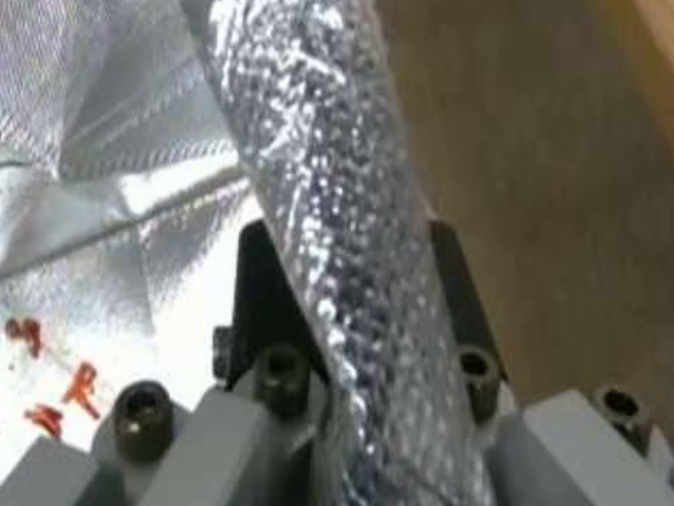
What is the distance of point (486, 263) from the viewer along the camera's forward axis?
3.234 ft

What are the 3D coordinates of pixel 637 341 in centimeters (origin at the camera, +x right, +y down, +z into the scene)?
(37.3, 8.1, 92.1)

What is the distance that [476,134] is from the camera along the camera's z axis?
3.512 feet

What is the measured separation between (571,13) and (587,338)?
1.418ft

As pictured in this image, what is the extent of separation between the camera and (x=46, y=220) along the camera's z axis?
26.4cm

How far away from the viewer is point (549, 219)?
1000mm

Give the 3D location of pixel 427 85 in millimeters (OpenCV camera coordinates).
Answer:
(140, -200, 1115)

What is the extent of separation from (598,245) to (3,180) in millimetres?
876

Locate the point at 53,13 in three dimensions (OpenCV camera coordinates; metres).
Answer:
(-0.081, -0.051, 0.188)

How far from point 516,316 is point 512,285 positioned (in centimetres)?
3.5

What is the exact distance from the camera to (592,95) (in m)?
1.075

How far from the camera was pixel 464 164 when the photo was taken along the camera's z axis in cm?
104.9

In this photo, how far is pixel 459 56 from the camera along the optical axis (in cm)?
113.2

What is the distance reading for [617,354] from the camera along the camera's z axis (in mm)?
916

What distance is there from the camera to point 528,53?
1120 mm
